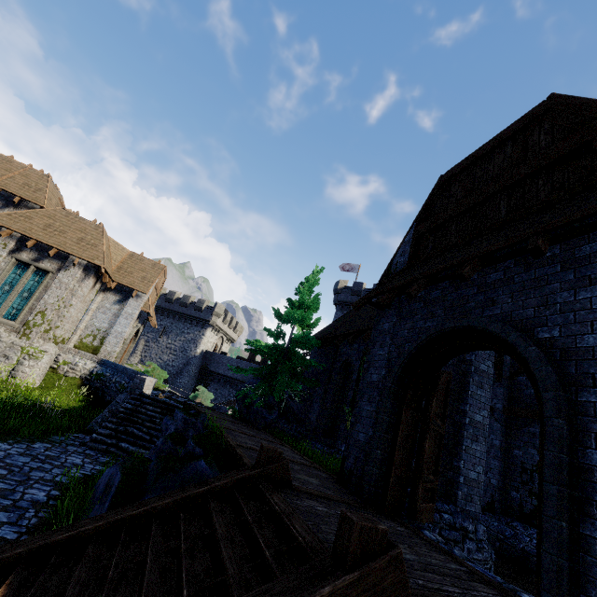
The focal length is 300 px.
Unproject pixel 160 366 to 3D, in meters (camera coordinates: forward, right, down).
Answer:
(41.94, -19.33, 9.50)

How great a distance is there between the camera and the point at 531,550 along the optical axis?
385 inches

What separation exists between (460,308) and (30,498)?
32.4 ft

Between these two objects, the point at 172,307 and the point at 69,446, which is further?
the point at 172,307

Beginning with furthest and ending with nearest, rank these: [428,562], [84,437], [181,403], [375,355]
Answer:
1. [181,403]
2. [84,437]
3. [375,355]
4. [428,562]

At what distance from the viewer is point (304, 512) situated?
4.34 m

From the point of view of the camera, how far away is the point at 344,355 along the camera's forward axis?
16219 millimetres

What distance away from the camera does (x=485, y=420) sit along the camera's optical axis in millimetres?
8562

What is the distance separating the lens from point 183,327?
4388cm

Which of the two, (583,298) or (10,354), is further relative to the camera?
(10,354)

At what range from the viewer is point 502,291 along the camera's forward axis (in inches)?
219

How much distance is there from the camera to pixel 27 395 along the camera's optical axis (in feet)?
48.8

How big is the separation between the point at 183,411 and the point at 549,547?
904cm

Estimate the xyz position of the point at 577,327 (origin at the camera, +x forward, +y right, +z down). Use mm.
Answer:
(4219, 3948, 415)

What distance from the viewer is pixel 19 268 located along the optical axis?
18250 mm

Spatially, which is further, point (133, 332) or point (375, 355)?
point (133, 332)

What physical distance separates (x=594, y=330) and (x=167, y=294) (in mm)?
47642

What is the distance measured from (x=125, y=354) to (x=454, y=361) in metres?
25.9

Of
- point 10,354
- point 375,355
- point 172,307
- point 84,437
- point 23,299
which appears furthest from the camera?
point 172,307

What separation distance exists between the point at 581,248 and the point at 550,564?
4245 millimetres

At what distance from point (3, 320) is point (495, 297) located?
78.0 ft

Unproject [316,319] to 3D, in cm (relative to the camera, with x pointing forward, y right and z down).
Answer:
(1727, 105, 121)

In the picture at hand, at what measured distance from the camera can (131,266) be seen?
2383 centimetres
